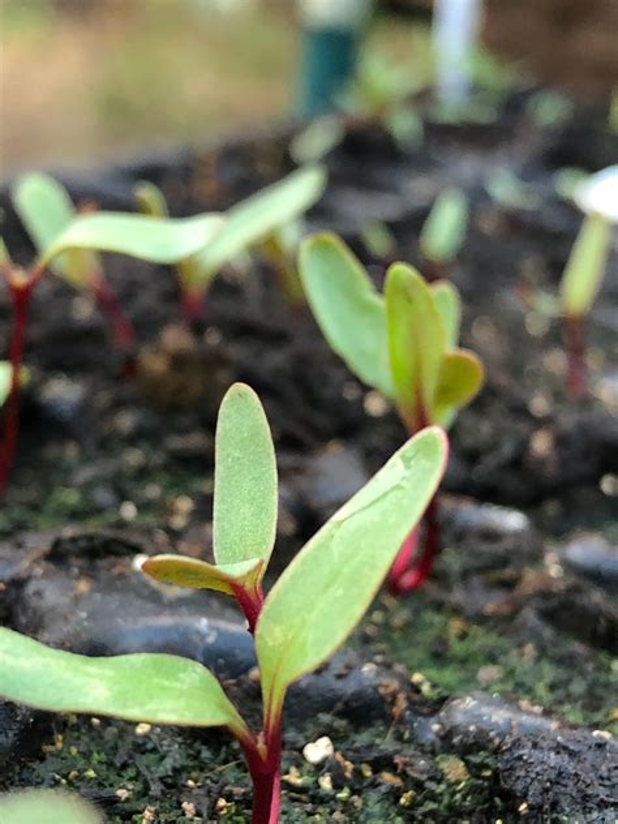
Query: In person, which is bigger, the red stem seen at (575, 355) or the plant sprout seen at (394, 353)?
Result: The plant sprout is bigger.
Query: Ranking the red stem seen at (575, 355) and the green leaf seen at (344, 567) by distance from the camera, which comes out farther?
Result: The red stem sits farther back.
